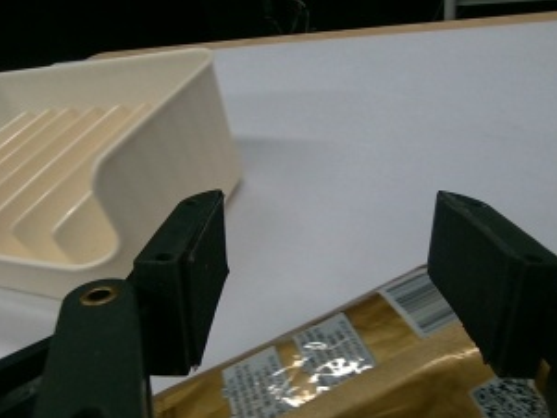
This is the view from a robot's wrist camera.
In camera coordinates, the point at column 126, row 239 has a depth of 189 millimeters.
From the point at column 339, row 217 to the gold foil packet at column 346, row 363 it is 109 millimeters.
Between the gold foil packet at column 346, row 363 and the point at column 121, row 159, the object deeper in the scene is the point at column 121, row 159.
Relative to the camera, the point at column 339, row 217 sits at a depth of 243 millimeters.
